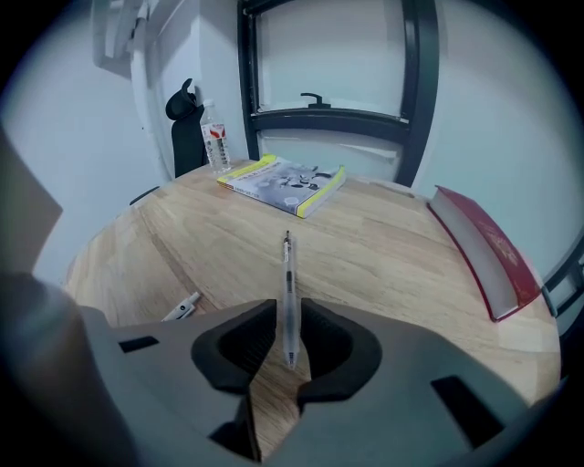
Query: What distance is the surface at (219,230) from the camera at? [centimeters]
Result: about 20 centimeters
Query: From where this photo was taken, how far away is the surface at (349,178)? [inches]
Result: about 13 inches
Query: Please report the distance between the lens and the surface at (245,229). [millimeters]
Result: about 195 millimeters
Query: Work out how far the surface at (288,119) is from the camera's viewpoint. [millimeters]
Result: about 640 millimeters
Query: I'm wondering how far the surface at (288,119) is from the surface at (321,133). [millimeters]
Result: about 200 millimeters
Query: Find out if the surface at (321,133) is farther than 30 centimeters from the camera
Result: yes
